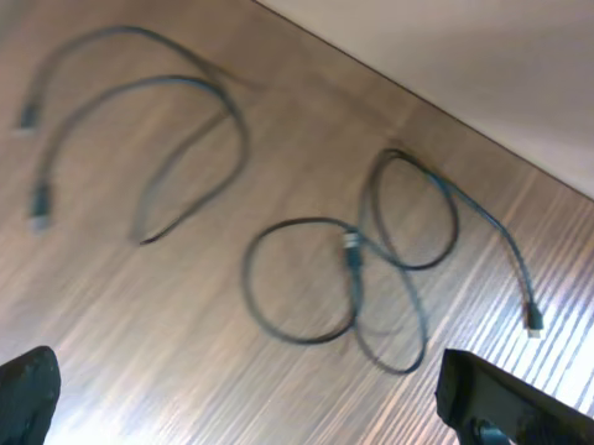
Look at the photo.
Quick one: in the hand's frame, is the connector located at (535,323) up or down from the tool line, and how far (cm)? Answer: 14.7 centimetres down
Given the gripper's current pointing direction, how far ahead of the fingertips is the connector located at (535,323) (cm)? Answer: 20.0 centimetres
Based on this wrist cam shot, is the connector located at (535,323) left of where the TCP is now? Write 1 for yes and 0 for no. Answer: 0
